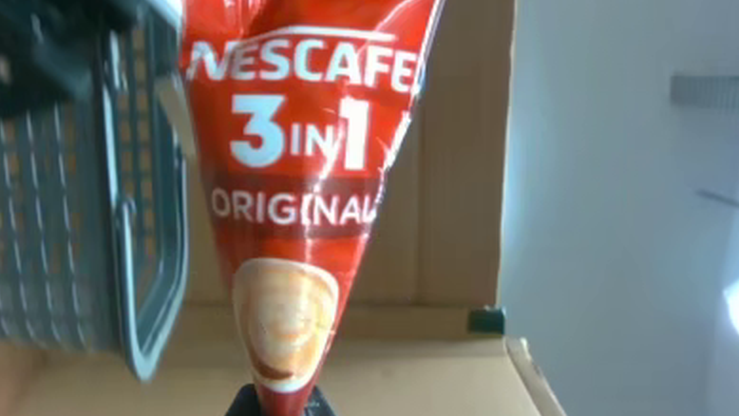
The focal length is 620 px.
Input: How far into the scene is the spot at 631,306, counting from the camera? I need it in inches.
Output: It's 100.1 inches away.
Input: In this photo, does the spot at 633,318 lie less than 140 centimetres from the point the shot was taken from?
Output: no
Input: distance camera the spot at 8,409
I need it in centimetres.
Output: Roughly 81.5 centimetres from the viewpoint.
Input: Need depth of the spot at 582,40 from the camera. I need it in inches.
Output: Depth: 87.8 inches.
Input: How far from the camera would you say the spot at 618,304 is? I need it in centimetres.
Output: 253.7 centimetres, roughly.
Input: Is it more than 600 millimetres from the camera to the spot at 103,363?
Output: yes
